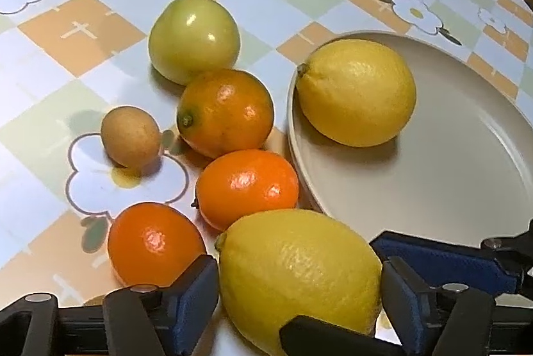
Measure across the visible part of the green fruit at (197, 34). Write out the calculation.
Actual size ≈ 4.5 cm
Edge pixels: (149, 54), (234, 20)
Size in pixels = sqrt((234 - 149)^2 + (54 - 20)^2) = 92 px
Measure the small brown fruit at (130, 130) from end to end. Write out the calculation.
Actual size ≈ 2.7 cm
Edge pixels: (130, 106), (130, 168)
Size in pixels = 168 - 106 = 62 px
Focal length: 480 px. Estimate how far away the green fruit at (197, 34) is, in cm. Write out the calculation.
Distance = focal length * actual size / size in pixels = 480 * 4.5 / 92 = 23.5 cm
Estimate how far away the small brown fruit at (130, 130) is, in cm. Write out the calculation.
Distance = focal length * actual size / size in pixels = 480 * 2.7 / 62 = 20.9 cm
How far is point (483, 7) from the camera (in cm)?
48.5
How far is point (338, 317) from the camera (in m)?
0.143
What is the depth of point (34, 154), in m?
0.191
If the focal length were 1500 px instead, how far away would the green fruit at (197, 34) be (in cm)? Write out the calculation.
Distance = focal length * actual size / size in pixels = 1500 * 4.5 / 92 = 73.4 cm
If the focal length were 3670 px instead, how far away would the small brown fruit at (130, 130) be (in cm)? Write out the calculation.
Distance = focal length * actual size / size in pixels = 3670 * 2.7 / 62 = 159.8 cm
